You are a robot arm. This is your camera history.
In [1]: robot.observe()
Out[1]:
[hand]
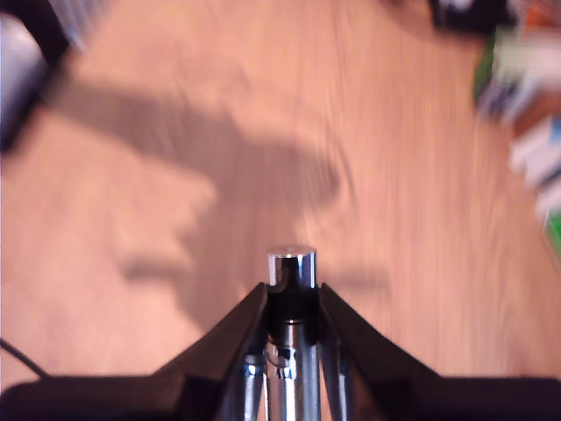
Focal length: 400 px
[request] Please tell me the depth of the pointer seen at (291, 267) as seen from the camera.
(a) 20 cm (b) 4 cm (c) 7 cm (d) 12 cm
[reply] (d) 12 cm
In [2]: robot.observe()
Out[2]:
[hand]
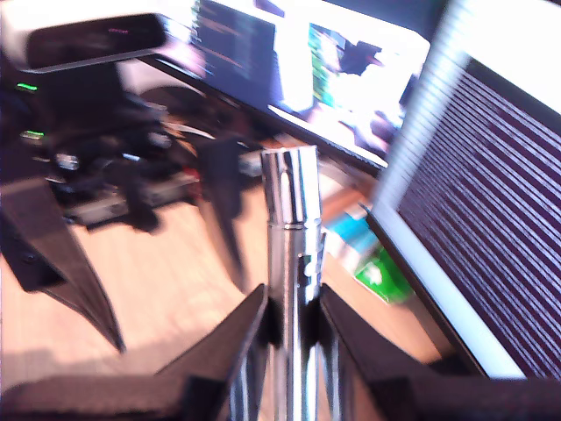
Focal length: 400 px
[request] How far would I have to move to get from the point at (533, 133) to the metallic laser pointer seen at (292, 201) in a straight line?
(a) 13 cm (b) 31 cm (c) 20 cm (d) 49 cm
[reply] (b) 31 cm
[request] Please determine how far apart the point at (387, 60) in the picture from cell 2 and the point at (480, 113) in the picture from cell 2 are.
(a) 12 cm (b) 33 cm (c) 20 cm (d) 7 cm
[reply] (c) 20 cm
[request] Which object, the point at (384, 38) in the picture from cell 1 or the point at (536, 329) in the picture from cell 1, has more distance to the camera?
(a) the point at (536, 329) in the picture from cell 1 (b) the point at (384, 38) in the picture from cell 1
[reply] (b) the point at (384, 38) in the picture from cell 1
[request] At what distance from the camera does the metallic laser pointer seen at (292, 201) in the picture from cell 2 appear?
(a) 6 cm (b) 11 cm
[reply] (b) 11 cm
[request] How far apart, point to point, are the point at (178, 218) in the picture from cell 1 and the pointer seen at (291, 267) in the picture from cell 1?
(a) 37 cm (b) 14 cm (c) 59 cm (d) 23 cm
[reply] (d) 23 cm
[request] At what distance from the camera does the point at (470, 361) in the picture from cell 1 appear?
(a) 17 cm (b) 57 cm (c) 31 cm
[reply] (c) 31 cm
